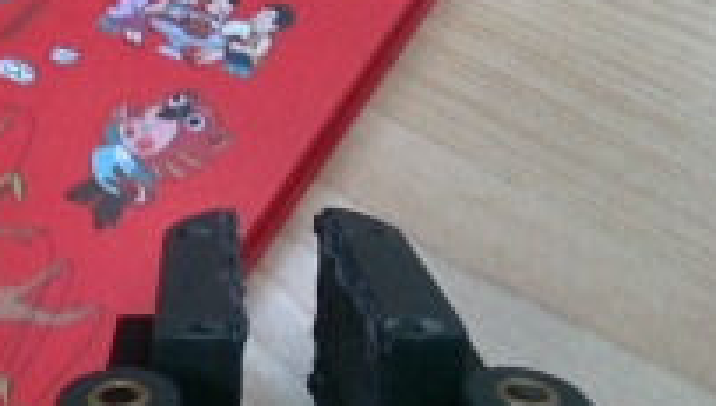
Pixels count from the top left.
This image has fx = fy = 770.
Measured from the camera, the closer of the spot at (223, 51) and the spot at (37, 273) is the spot at (37, 273).
Going straight from the spot at (223, 51) to the spot at (37, 273) covers 5.4 centimeters.
The spot at (86, 252) appears at a camera distance of 10.6 centimeters.
The estimated distance from the spot at (594, 125) to the spot at (590, 368) is 4.6 centimeters.
Comparing the spot at (594, 125) with the spot at (590, 368), the nearer to the camera is the spot at (590, 368).
The vector from the spot at (86, 252) to the spot at (114, 97) has a length of 3.5 centimeters.
The distance between the lens and the spot at (114, 97) is 12.9 centimeters.
